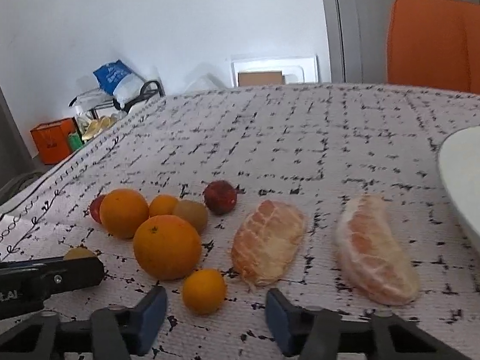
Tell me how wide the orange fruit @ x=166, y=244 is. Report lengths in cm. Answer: 4.2 centimeters
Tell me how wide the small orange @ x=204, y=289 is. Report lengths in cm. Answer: 2.4 centimeters
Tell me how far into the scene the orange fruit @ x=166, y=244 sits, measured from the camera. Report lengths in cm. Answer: 18.7 centimeters
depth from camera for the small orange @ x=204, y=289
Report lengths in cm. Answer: 17.0 centimeters
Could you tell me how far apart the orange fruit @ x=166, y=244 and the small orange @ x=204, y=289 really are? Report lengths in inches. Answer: 1.4 inches
